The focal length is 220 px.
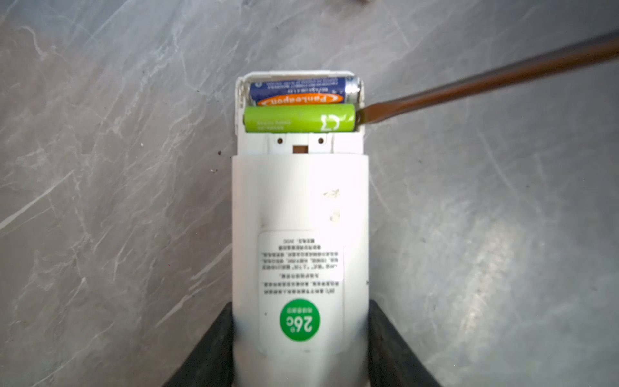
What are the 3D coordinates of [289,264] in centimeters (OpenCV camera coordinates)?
(-0.4, 2.6, 8.0)

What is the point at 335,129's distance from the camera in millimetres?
83

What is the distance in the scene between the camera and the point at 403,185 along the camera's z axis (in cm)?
9.2

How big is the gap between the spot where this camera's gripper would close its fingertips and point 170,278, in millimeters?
84

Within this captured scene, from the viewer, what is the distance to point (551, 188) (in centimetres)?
7.9

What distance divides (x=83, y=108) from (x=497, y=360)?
0.257 m

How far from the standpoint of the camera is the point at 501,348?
0.084 meters

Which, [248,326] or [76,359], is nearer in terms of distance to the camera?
[248,326]

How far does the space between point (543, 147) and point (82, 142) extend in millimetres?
247

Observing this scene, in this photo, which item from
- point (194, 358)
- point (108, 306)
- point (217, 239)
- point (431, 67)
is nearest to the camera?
point (194, 358)

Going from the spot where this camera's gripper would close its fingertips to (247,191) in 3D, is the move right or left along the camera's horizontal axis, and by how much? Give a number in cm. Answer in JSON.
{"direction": "left", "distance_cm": 2.0}

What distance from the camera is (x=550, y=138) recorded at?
7.8 centimetres

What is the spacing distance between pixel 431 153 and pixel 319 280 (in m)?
0.066

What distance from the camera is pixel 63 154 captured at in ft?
0.499

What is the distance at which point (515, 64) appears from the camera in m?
0.080

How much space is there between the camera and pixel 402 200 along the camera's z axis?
0.092 meters

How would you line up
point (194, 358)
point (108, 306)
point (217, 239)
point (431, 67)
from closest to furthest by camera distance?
point (194, 358), point (431, 67), point (217, 239), point (108, 306)

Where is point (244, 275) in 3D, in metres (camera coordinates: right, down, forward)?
(-0.022, 0.030, 0.082)

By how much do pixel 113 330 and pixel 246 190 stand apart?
14.6 cm

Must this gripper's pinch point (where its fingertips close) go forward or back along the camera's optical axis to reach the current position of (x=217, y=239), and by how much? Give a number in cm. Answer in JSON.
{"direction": "forward", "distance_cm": 2.4}

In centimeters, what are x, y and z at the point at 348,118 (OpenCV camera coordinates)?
(1.8, -2.5, 8.2)

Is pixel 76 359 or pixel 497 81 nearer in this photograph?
pixel 497 81

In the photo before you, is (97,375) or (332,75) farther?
(97,375)

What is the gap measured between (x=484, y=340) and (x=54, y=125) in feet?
0.904

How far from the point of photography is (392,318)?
0.310 feet

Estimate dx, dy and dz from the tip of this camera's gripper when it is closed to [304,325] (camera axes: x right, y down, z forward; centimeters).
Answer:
(0.2, -0.4, -1.4)

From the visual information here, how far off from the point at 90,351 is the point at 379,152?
222 millimetres
